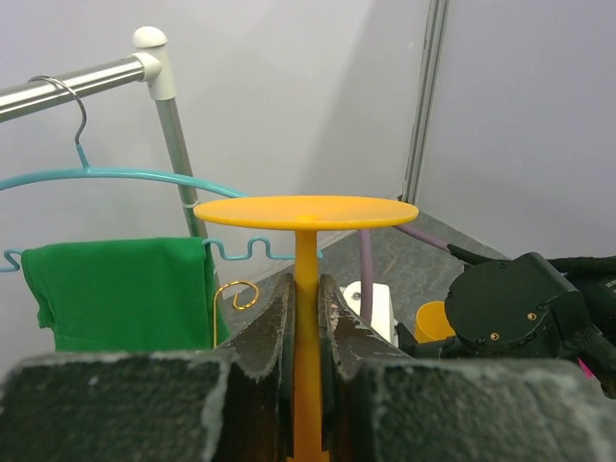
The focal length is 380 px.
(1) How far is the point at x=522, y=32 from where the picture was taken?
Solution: About 76.3 centimetres
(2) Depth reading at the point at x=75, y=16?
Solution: About 45.7 centimetres
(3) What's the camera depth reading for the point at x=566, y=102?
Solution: About 74.9 centimetres
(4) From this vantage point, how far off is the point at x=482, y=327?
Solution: About 20.7 centimetres
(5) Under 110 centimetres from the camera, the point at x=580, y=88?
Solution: Yes
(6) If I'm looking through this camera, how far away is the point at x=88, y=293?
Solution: About 38.0 centimetres
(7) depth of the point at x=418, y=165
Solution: About 109.8 centimetres
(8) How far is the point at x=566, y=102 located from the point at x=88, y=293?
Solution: About 88.8 centimetres
